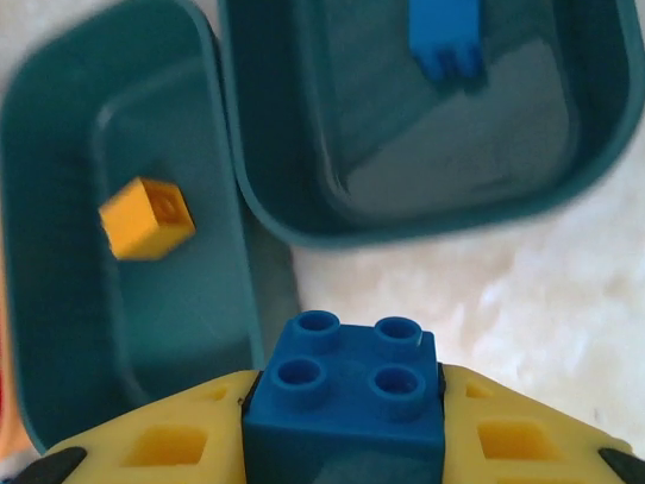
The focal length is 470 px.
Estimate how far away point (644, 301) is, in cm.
20.4
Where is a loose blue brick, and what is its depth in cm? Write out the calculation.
Pixel: (446, 19)
Opposite edges: (409, 21), (480, 19)
Apparent size = √((480 − 409)² + (21 − 19)²) = 71 px
Real size ≈ 3.2 cm
Distance = focal length × real size ÷ apparent size = 470 × 3.2 ÷ 71 = 21.2 cm
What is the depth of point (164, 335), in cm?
30.0
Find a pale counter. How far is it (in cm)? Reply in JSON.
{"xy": [638, 324], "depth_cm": 20.5}
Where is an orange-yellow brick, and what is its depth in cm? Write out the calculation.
Pixel: (145, 219)
Opposite edges: (106, 233), (185, 203)
Apparent size = √((185 − 106)² + (233 − 203)²) = 85 px
Real size ≈ 5.0 cm
Distance = focal length × real size ÷ apparent size = 470 × 5.0 ÷ 85 = 27.6 cm
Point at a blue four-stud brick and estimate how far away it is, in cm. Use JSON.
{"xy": [349, 391], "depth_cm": 7.1}
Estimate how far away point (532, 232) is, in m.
0.224
